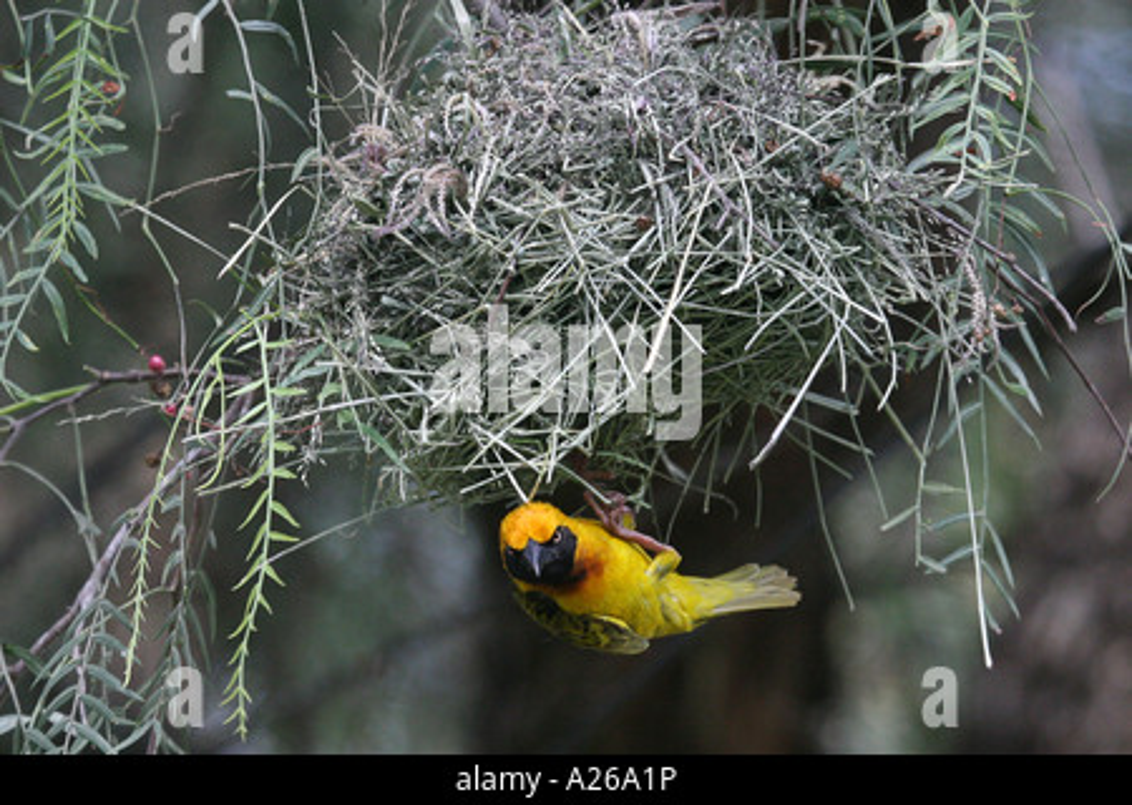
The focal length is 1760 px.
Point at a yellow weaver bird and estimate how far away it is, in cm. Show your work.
Pixel: (620, 579)
Edge pixels: (501, 557), (793, 605)
Size in the image = sqrt((793 - 501)^2 + (605 - 557)^2) = 296 px
Real size: about 12.5 cm
Depth = focal length * real size / size in the image = 1760 * 12.5 / 296 = 74.3 cm
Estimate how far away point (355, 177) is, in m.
0.706
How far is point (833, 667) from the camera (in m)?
1.037
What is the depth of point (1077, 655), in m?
1.056
